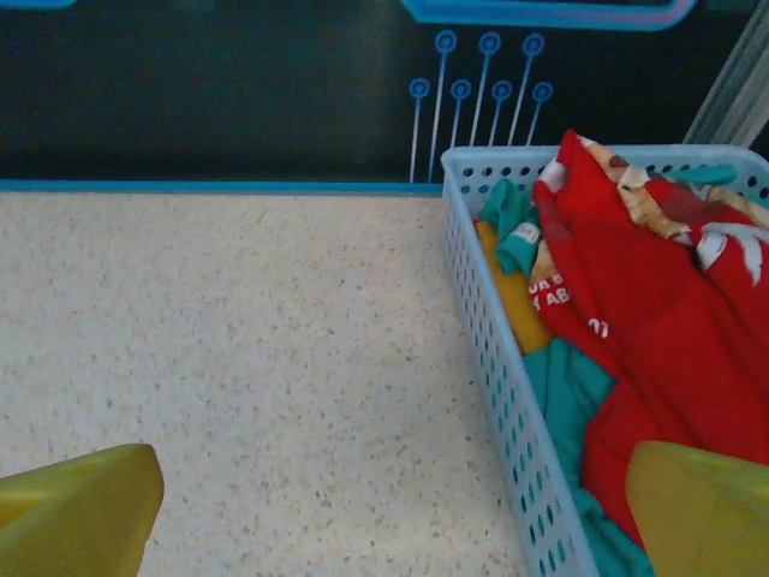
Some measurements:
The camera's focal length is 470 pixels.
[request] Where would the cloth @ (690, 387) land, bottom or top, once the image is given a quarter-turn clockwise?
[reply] Bottom.
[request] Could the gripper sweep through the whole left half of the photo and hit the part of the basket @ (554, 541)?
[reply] No.
